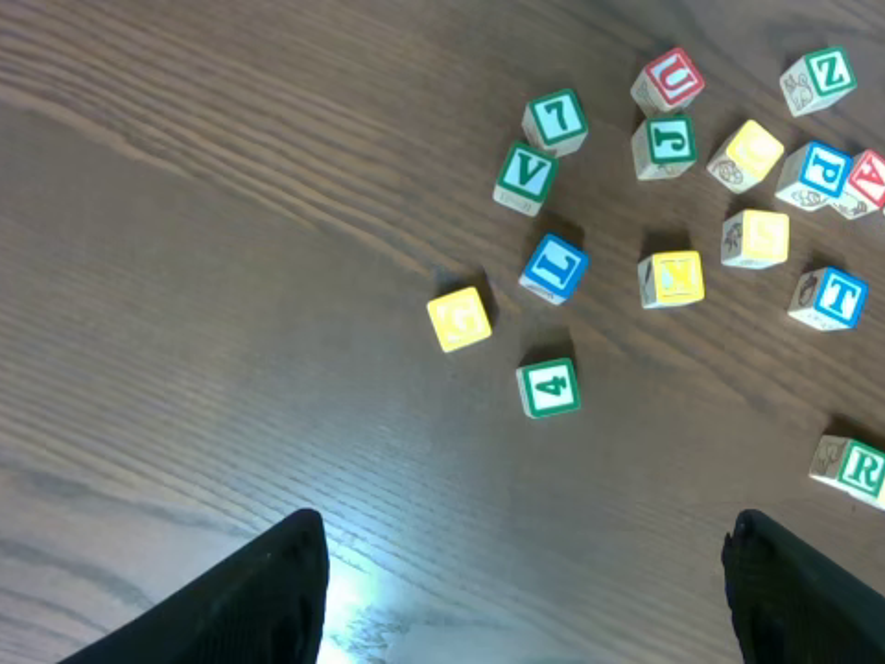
would 700 millimeters of forward travel leave the gripper short of the yellow block located at 753,150 No.
would 500 millimeters of forward travel leave the gripper short of the yellow cube located at 454,310 No.
In image terms, is the yellow block located at 753,150 left of the end effector? No.
sideways offset the yellow cube located at 454,310 vs gripper
In millimetres, please. No need to be exact. Left by 39 millimeters.
